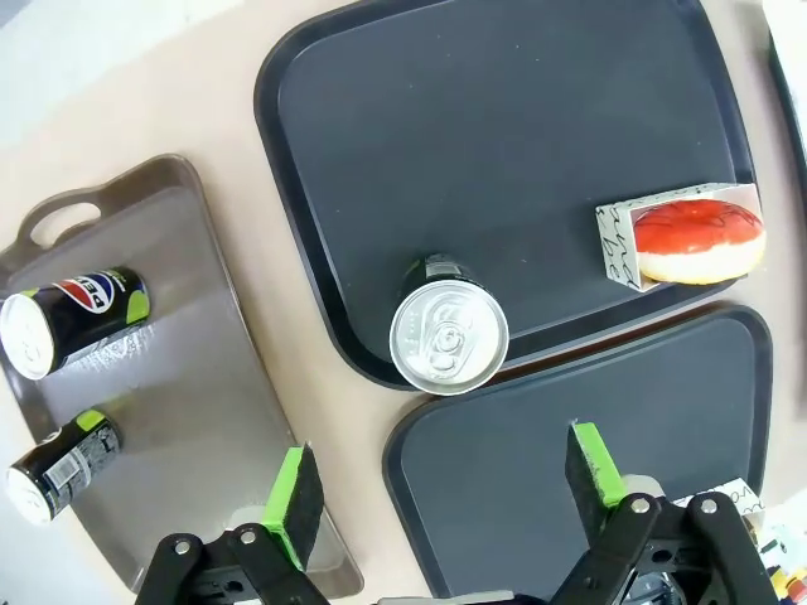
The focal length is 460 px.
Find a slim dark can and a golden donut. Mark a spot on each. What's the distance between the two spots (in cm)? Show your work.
Slim dark can: at (448, 334), depth ≈ 19.3 cm
Golden donut: at (696, 241), depth ≈ 21.0 cm
Offset across the image ≈ 14.7 cm
Depth offset = 21.0 - 19.3 = 1.7 cm
Distance = √(offset across the image² + depth offset²) = √(14.7² + 1.7²) = 14.8 cm
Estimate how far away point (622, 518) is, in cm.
8.4
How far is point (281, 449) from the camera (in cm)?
33.9
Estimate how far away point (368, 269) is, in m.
0.30
